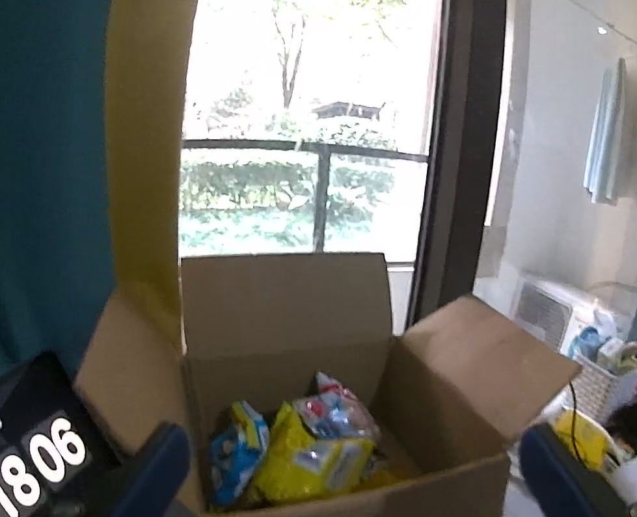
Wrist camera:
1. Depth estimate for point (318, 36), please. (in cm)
around 182.5 cm
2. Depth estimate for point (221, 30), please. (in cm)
around 163.2 cm
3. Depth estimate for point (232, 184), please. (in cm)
around 186.1 cm
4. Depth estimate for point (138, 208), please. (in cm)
around 33.3 cm
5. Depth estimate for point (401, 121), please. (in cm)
around 212.2 cm
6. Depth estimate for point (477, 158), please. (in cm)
around 50.7 cm
